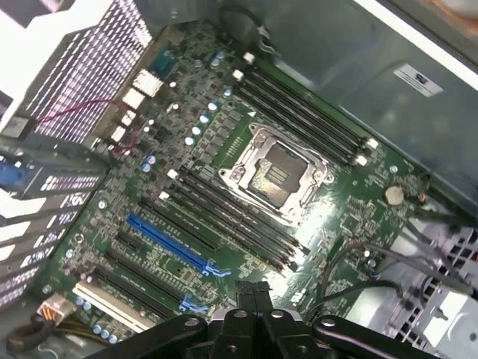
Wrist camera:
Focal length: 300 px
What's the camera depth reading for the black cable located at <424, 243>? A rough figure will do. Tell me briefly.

Approximately 325 mm.

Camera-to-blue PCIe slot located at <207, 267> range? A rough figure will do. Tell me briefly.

I'd estimate 285 mm.

